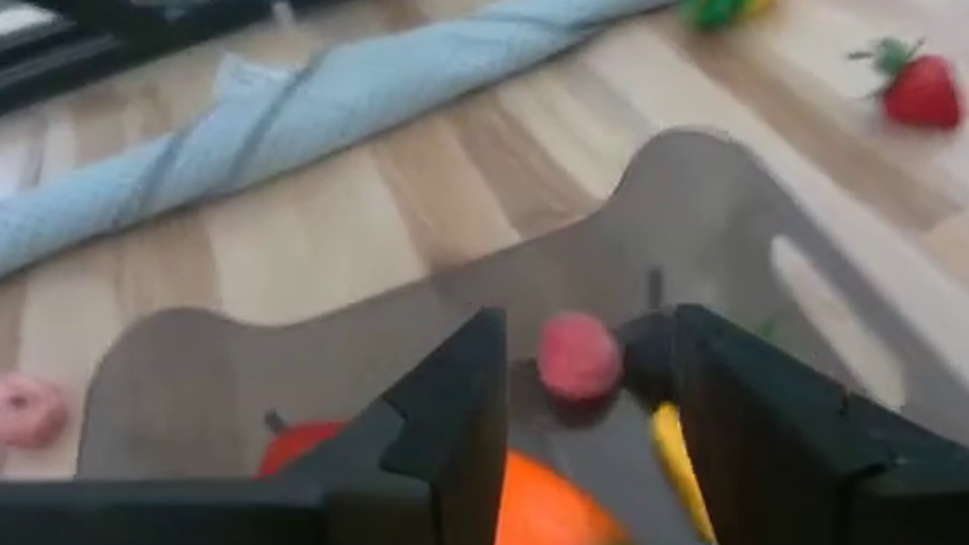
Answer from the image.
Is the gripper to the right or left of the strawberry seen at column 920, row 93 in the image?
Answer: left
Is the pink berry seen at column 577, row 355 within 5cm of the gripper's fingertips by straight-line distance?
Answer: Nope.
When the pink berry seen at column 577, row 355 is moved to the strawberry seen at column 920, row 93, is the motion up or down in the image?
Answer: up
